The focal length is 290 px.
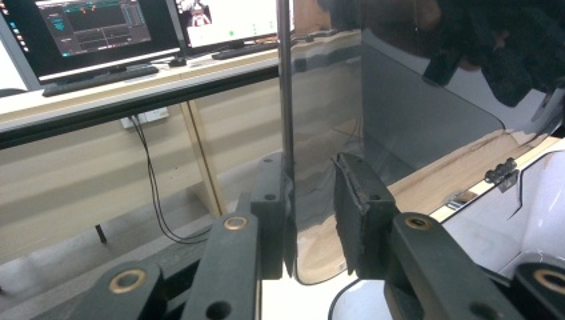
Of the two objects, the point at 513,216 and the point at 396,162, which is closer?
the point at 396,162

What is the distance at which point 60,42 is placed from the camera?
1.19m

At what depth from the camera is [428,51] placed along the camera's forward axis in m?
0.13

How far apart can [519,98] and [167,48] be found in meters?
1.46

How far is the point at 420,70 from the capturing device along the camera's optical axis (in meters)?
0.13

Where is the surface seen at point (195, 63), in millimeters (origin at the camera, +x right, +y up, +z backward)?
(-398, 444, -1326)

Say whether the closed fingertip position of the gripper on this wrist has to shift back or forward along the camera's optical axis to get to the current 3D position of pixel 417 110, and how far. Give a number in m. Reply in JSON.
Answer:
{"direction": "forward", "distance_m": 0.032}

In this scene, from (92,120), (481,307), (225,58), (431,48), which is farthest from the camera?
(225,58)

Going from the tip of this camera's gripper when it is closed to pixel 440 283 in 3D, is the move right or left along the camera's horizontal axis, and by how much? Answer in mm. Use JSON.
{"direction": "right", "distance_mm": 18}

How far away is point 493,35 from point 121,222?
5.863ft

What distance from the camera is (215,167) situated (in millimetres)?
1369

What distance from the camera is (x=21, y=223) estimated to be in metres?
1.01

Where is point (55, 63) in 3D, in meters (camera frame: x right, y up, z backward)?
(-0.950, 0.405, -1.201)

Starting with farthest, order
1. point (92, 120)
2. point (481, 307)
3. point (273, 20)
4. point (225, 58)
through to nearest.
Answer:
point (273, 20) > point (225, 58) > point (92, 120) > point (481, 307)

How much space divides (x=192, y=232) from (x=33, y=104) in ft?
2.63

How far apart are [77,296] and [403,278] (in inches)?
59.38

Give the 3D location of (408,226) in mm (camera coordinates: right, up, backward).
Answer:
(31, -16, -69)

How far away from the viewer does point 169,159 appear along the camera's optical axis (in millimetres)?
1214

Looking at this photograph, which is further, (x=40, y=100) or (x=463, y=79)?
(x=40, y=100)

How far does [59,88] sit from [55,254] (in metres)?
0.84

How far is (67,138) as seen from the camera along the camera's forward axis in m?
1.00

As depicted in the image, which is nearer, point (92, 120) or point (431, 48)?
point (431, 48)

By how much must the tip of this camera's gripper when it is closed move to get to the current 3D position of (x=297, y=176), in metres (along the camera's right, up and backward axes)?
(-0.005, 0.001, 0.015)

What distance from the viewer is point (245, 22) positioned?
148.4cm

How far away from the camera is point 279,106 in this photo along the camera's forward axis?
1.43m

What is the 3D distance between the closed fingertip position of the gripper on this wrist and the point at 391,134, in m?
0.05

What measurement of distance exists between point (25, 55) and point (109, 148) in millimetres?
545
